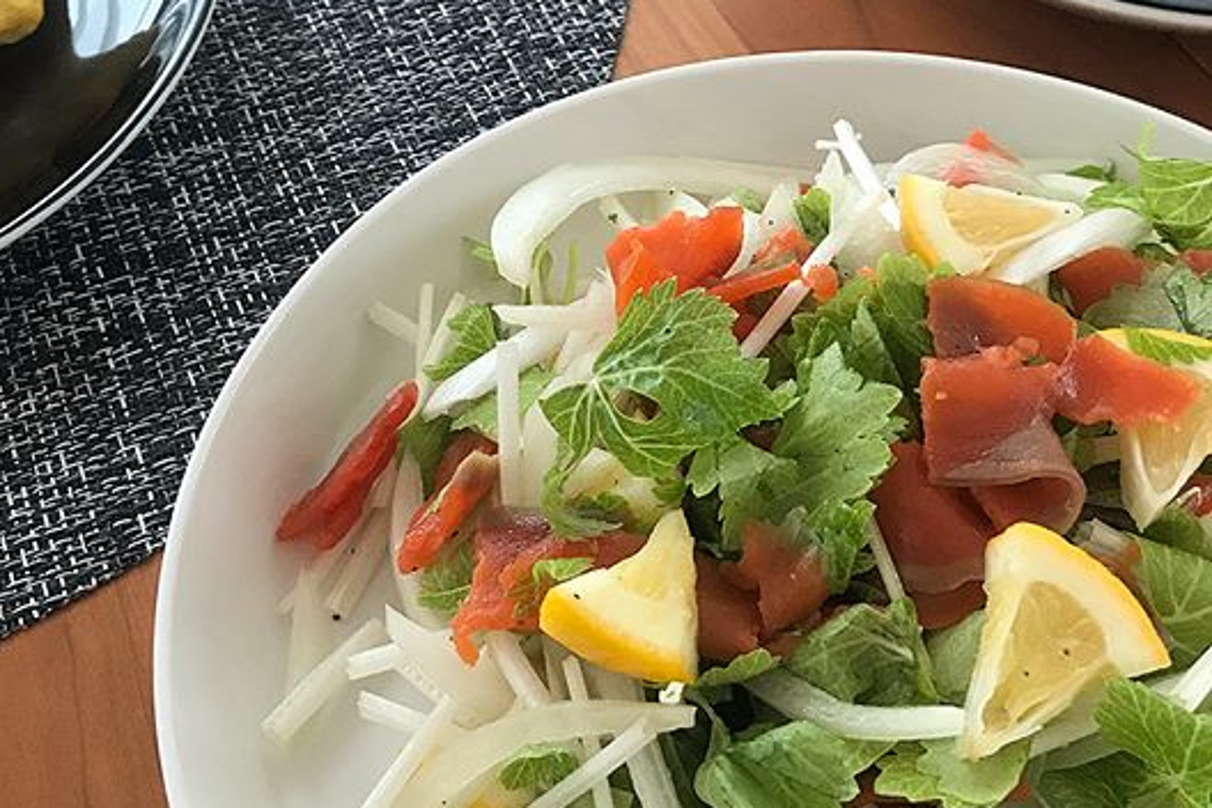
the lemon wedge seen at x=1050, y=636 width estimate - 0.029 meters
the sliced white onion seen at x=480, y=763 camera range - 0.420 meters
distance from camera to the lemon wedge seen at x=1050, y=636 - 0.404 meters
